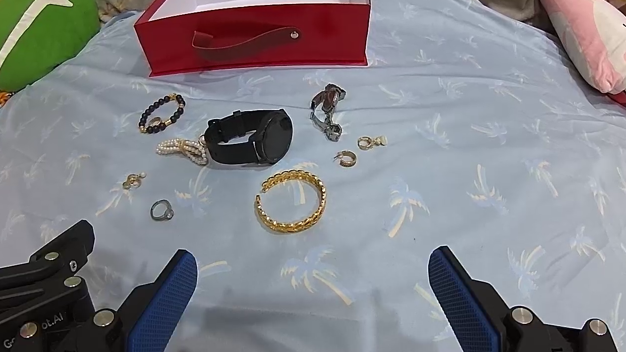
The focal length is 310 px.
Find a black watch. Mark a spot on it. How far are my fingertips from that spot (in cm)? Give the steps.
Where the fingertips would meet: pixel (316, 254), depth ≈ 12.9 cm
Black watch: pixel (268, 144), depth ≈ 26.4 cm
Forward = object depth − fingertip depth = 26.4 − 12.9 = 13.5 cm
Right of the fingertips ≈ -4.0 cm
Down from the fingertips ≈ -5.8 cm
Straight-line distance = √(forward² + right² + down²) = √(13.5² + (-4.0)² + (-5.8)²) = 15.2 cm
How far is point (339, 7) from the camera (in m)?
0.34
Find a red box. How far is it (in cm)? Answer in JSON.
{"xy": [277, 10], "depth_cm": 33.8}
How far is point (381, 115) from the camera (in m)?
0.33
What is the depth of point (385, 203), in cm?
24.9
